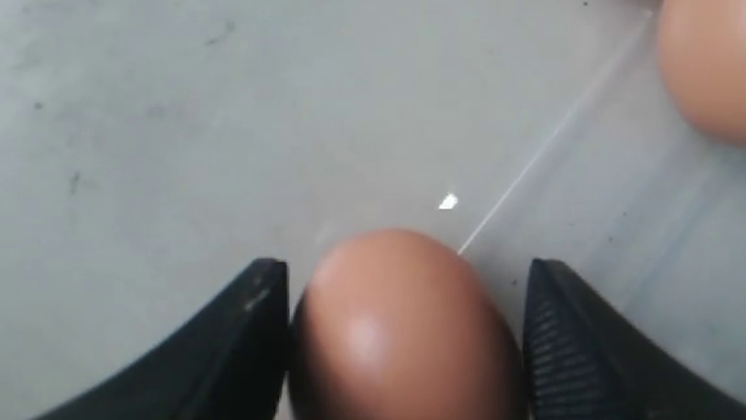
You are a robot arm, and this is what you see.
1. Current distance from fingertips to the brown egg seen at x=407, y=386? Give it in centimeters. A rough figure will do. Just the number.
2
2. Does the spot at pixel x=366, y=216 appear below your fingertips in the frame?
no
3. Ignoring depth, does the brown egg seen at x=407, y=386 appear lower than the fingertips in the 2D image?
yes
